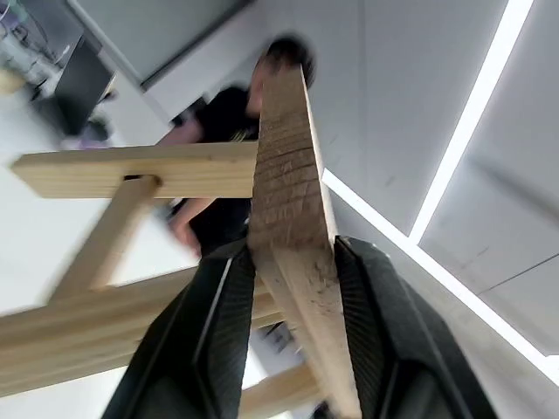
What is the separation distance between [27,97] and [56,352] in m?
0.899

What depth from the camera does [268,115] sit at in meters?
0.152

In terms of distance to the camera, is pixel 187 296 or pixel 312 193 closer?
pixel 187 296

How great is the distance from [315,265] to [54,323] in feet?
0.401

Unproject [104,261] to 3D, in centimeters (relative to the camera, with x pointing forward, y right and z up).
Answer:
(14.1, -9.8, -1.8)

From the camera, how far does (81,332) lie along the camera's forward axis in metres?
0.117

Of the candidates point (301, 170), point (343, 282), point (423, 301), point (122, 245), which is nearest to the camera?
point (423, 301)

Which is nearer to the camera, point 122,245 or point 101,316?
point 101,316

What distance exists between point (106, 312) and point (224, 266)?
0.277 ft

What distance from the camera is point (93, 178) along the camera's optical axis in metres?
0.183

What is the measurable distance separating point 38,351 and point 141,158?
0.113 m

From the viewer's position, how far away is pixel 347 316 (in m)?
0.082

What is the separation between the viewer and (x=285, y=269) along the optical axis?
91mm

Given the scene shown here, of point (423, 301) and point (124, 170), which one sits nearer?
point (423, 301)

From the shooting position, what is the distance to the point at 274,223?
0.304ft

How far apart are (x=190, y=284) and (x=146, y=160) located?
5.27 inches

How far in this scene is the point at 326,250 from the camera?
0.084m

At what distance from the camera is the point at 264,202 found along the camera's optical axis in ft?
0.330

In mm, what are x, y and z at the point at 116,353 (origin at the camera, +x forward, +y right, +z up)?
(120, -78, -57)

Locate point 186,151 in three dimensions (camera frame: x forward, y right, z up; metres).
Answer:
(0.169, -0.065, 0.048)

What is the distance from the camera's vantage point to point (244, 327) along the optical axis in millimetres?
77

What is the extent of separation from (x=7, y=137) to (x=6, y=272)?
0.349 metres

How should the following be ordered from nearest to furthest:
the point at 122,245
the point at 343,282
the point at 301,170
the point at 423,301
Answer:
the point at 423,301
the point at 343,282
the point at 301,170
the point at 122,245
